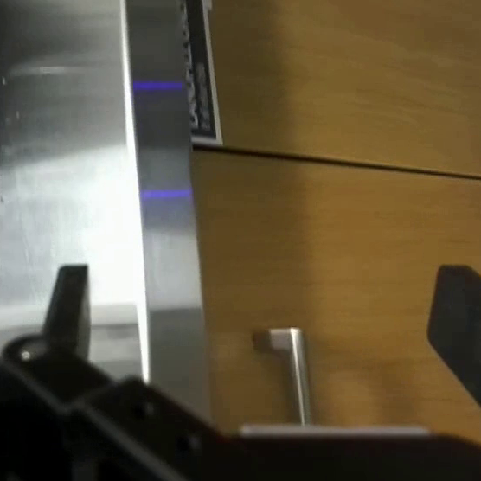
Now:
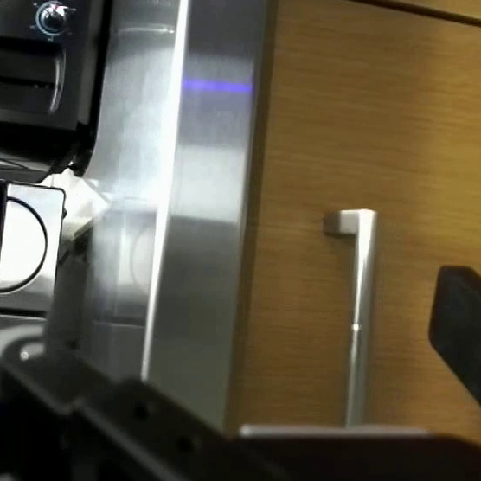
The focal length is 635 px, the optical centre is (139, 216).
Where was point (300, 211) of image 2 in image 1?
[231, 334]
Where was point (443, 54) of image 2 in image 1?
[305, 188]
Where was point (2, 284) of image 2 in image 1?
out of view
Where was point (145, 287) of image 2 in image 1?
hidden
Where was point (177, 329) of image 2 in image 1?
hidden
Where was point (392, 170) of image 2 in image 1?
[289, 287]
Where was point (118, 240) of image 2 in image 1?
hidden
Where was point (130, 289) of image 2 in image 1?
hidden
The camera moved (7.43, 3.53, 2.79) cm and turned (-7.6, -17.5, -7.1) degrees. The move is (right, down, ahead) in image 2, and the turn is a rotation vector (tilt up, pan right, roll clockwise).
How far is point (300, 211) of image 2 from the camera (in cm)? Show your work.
In image 1: (231, 334)
Lens distortion: small
Without the rotation = (231, 334) rotated by (7.6, 17.5, 7.1) degrees = (429, 279)
Shift in x = 429 - 300 = 129 px
Pixels from centre = 429 - 139 = 290 px
Depth = (focal length * move right - pixels from centre * move ahead) / shift = (635 * 7.43 - 290 * 2.79) / 129 = (4718.05 - 809.1) / 129 = 3908.95 / 129 = 30.3 cm
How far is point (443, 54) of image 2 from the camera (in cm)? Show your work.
In image 1: (305, 188)
Lens distortion: small
Without the rotation = (305, 188) rotated by (7.6, 17.5, 7.1) degrees = (551, 129)
Shift in x = 551 - 443 = 108 px
Pixels from centre = 551 - 139 = 412 px
Depth = (focal length * move right - pixels from centre * move ahead) / shift = (635 * 7.43 - 412 * 2.79) / 108 = (4718.05 - 1149.48) / 108 = 3568.57 / 108 = 33.0 cm
